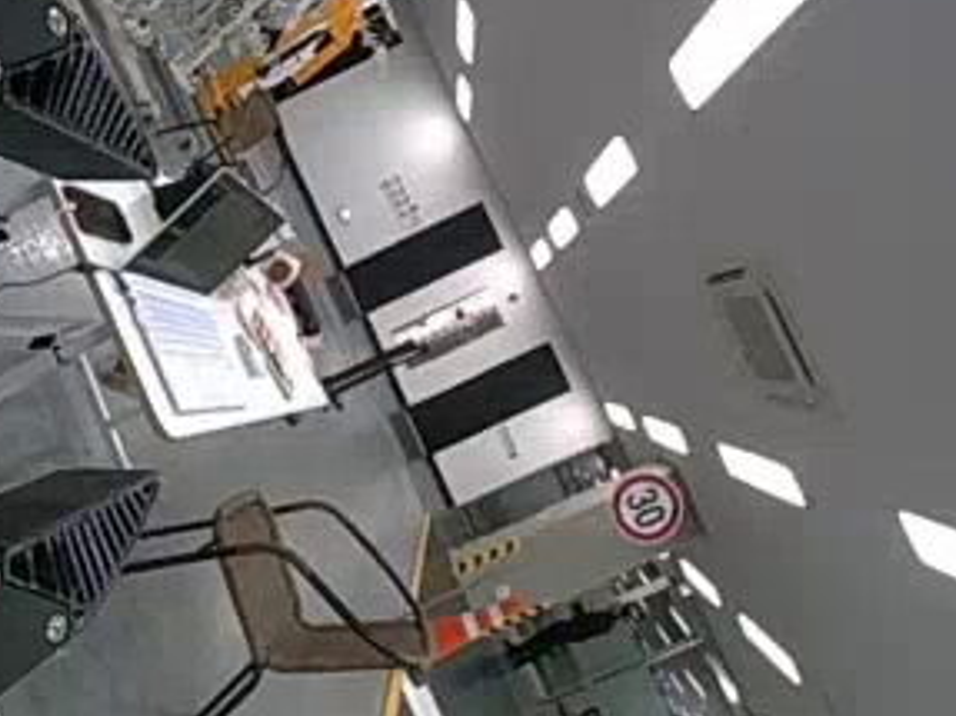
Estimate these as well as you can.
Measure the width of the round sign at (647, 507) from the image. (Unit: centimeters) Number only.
44.7

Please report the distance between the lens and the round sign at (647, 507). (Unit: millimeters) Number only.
4574

